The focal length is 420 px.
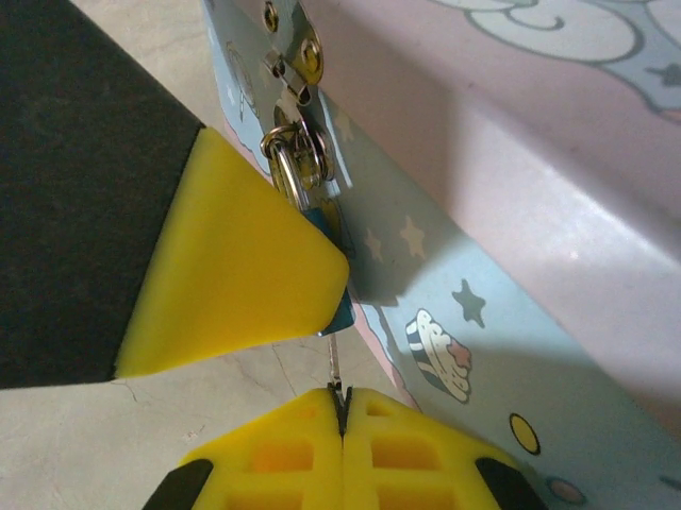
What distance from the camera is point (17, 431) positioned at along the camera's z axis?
0.22 meters

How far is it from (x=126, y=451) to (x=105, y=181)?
0.598ft

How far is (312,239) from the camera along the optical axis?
2.85 inches

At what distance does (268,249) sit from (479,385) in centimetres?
4.1

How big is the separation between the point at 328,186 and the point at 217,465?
58mm

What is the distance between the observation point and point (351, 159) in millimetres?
81

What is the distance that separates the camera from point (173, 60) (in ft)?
0.96

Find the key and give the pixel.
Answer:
[334, 367]

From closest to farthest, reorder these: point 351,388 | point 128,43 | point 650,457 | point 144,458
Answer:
point 650,457 < point 351,388 < point 144,458 < point 128,43

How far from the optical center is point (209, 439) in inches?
6.99

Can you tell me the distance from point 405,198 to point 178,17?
0.33m

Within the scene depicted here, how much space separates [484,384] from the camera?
0.220 feet

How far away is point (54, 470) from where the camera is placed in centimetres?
20.0

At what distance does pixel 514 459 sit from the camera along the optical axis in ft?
0.22

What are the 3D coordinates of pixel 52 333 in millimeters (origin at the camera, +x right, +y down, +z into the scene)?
(-36, 10, 52)

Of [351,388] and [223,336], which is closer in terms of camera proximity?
[223,336]

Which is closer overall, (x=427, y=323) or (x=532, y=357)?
(x=532, y=357)

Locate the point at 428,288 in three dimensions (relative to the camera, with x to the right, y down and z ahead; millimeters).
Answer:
(16, 6, 73)
